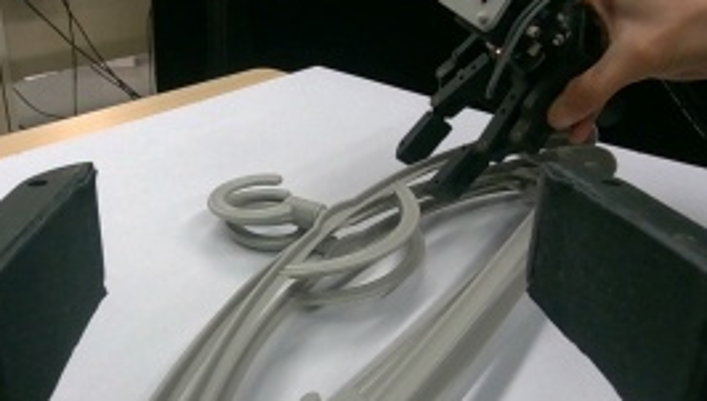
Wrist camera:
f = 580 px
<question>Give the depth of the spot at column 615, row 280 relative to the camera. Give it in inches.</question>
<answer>Approx. 3.5in.</answer>
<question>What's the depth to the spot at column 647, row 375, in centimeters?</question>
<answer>Approx. 8.4cm.</answer>
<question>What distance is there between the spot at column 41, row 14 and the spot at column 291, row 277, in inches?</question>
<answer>Approx. 64.6in.</answer>
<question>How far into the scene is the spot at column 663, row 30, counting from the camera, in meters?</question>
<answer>Approx. 0.330m.</answer>
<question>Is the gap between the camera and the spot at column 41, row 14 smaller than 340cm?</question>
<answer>Yep.</answer>
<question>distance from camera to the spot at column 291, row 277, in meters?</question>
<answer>Approx. 0.307m.</answer>
